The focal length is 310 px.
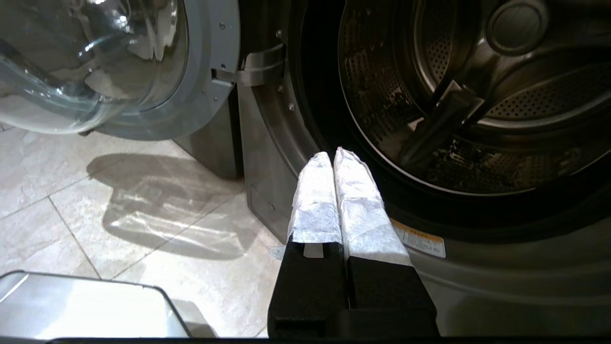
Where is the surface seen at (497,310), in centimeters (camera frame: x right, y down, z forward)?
(27.7, 20.1, 44.4)

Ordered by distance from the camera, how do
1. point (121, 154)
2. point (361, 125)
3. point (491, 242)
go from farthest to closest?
point (121, 154)
point (361, 125)
point (491, 242)

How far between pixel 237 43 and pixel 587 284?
1.715 feet

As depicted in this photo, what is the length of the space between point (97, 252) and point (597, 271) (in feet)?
3.205

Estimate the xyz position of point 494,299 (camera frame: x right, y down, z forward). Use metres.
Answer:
(0.266, 0.180, 0.433)

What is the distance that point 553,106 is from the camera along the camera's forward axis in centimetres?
71.4

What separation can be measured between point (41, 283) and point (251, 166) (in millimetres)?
427

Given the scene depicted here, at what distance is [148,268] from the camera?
774 mm

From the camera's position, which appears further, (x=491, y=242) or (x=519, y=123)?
(x=519, y=123)

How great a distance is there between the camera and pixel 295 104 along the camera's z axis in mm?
544

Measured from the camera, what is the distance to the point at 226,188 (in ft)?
3.116

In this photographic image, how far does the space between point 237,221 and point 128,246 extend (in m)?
0.288

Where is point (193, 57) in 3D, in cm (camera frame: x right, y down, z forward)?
(-17.0, -17.1, 45.7)

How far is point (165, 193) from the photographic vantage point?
0.917 metres

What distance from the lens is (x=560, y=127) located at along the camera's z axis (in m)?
0.703

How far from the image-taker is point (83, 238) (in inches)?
31.75

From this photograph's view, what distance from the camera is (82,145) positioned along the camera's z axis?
3.265 feet

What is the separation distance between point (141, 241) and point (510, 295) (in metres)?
0.824

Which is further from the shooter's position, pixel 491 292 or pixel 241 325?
pixel 241 325

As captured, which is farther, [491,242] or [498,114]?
[498,114]

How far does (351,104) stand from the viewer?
0.577 m

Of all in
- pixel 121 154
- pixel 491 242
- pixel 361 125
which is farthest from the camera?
pixel 121 154

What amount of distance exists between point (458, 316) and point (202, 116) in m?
0.553
